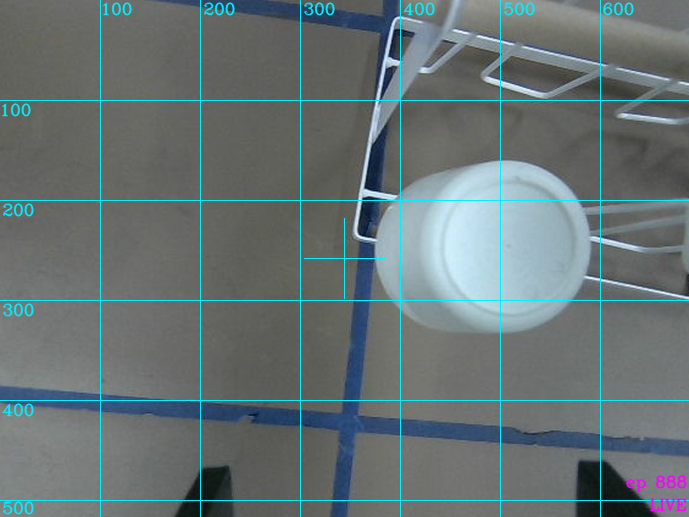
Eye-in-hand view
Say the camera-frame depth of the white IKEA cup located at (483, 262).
~18.2 centimetres
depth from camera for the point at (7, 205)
~32.5 centimetres
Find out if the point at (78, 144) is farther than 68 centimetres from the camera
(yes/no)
No
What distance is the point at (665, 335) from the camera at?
~35.1 centimetres
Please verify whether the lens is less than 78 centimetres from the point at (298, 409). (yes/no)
Yes
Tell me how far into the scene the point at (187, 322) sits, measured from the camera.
~33.0 centimetres
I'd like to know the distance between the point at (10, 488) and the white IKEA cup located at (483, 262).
~30.1 centimetres
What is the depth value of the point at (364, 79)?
~34.1 centimetres
